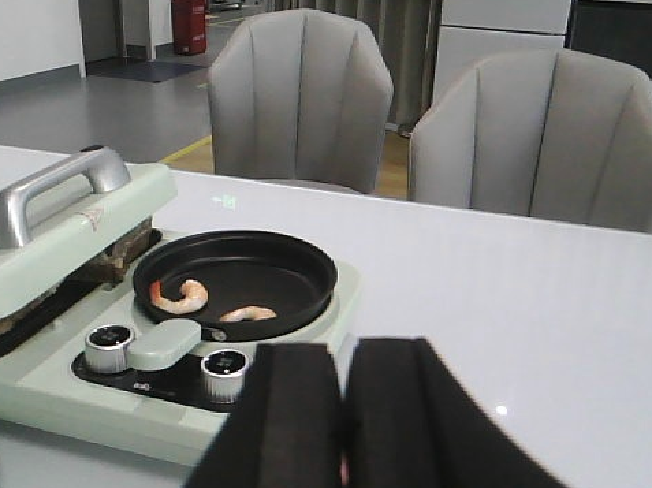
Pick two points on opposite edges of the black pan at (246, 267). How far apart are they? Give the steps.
Physical size ≈ 15.8 cm
Edge pixels: (134, 286), (334, 286)
Size in pixels = 334 - 134 = 200 px
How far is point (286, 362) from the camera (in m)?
0.103
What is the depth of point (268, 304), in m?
0.549
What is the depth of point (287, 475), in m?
0.078
